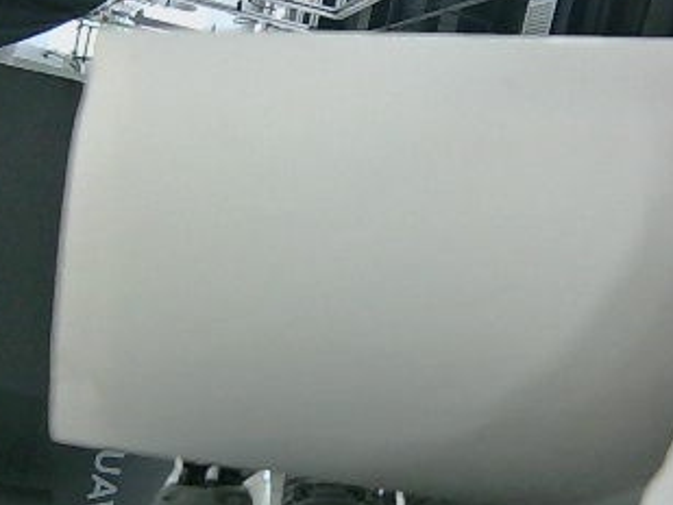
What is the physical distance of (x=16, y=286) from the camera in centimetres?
66.4

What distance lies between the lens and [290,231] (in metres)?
0.114

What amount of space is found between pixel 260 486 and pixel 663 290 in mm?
73

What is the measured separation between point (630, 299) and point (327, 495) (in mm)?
54

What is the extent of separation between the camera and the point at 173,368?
123 mm

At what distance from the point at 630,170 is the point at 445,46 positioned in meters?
0.027

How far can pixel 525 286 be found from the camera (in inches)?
4.34

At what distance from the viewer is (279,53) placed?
124 mm

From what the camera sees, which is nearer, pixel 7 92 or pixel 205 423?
pixel 205 423

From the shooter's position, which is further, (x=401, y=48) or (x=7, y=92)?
(x=7, y=92)

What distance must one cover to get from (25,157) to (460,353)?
590 millimetres

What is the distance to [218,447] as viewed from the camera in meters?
0.131

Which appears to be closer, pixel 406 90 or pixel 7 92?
pixel 406 90

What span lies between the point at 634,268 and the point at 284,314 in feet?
0.129

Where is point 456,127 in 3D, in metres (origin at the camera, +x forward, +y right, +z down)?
(0.115, 0.014, -0.014)

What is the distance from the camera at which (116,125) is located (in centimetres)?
12.1

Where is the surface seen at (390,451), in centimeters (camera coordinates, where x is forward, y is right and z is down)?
(12.3, 0.7, 2.4)

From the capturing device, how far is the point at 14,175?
65.8 centimetres

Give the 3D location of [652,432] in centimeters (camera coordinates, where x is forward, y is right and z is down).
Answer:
(11.4, 3.6, 2.0)

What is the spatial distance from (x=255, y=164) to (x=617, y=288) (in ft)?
0.140

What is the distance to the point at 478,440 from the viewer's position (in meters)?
0.118
